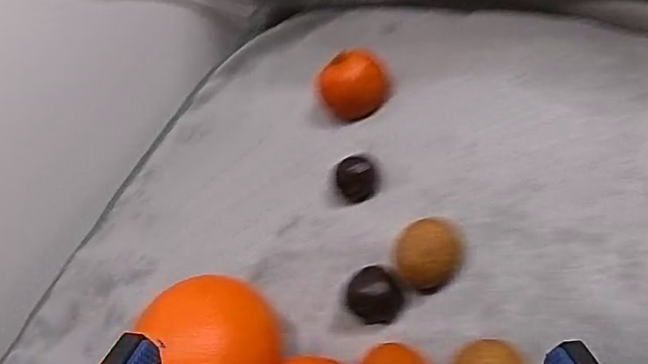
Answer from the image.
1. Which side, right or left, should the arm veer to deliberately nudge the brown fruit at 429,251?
Right.
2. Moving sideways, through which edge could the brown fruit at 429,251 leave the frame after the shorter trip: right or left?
Right.
